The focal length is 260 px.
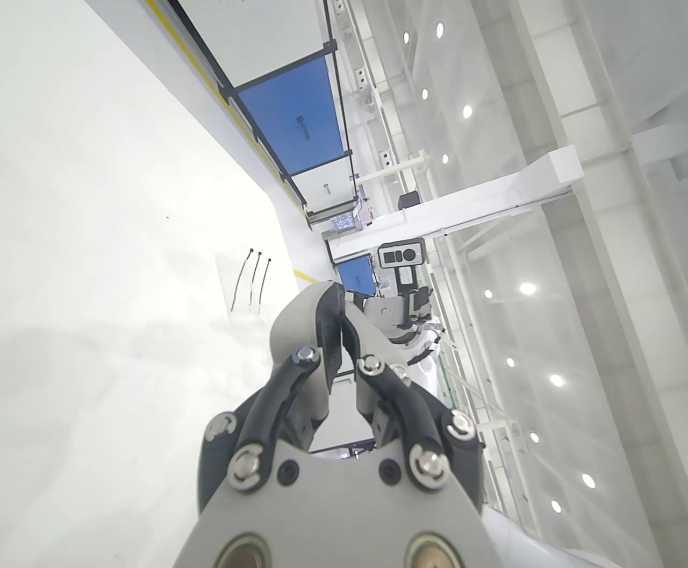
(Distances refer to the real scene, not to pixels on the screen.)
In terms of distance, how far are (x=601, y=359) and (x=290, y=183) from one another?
13.875ft

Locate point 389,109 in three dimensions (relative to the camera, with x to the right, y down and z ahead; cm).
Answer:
(101.3, -393.6, 496.6)

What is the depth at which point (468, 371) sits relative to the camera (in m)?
5.191

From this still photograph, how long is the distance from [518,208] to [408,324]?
11.410 ft

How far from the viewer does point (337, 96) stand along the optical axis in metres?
2.047

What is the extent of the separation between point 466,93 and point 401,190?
1.843 meters

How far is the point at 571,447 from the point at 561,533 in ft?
6.433

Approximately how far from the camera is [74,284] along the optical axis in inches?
6.66

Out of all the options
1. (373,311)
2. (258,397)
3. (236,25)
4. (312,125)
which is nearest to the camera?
(258,397)

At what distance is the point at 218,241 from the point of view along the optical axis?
36.9cm

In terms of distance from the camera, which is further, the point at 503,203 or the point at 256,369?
the point at 503,203

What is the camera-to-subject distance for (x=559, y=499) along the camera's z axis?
374.7cm

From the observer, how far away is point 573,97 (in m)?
2.207

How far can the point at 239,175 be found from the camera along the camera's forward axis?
1.625ft

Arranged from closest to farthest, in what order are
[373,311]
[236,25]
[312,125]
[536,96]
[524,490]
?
[373,311] → [236,25] → [312,125] → [536,96] → [524,490]

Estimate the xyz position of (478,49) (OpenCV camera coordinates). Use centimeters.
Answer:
(174.9, -318.9, 298.0)

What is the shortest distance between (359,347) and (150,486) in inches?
8.34

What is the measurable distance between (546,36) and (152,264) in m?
3.899

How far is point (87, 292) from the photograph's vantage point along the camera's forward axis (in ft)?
0.579

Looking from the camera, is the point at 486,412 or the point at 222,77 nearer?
the point at 222,77

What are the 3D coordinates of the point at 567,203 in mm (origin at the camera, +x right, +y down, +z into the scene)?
(2552, -1090, 2668)

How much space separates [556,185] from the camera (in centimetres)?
233.2

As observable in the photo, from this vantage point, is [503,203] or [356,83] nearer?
[503,203]
